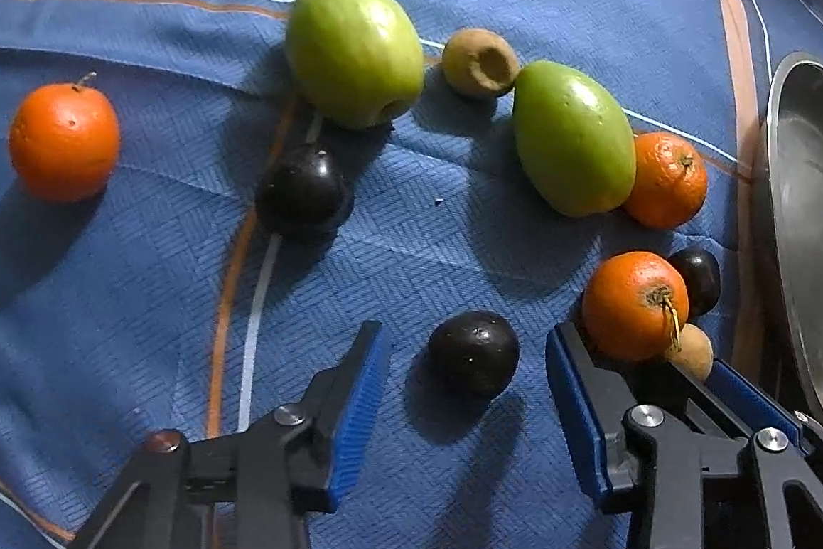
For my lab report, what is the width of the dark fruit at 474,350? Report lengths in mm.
26 millimeters
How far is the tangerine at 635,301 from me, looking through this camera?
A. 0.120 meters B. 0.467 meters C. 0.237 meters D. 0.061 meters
A
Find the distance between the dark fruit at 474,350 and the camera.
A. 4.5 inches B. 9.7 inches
A
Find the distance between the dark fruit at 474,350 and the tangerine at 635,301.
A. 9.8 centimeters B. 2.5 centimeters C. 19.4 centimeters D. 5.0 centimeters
D
